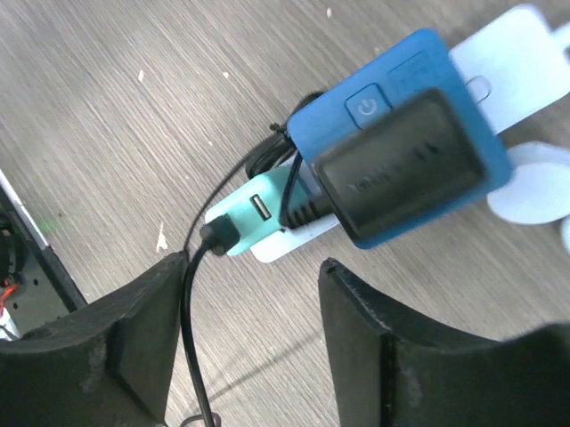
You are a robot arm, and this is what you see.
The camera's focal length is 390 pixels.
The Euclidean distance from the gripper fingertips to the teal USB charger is 34 mm.
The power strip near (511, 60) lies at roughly 166 mm from the camera.
